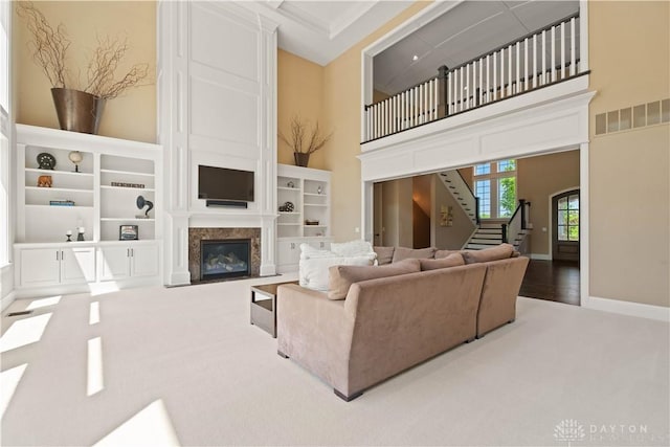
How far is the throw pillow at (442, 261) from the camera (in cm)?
265.0
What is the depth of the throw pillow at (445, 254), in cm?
371.8
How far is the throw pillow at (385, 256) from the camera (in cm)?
459.4
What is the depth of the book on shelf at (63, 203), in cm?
482.8
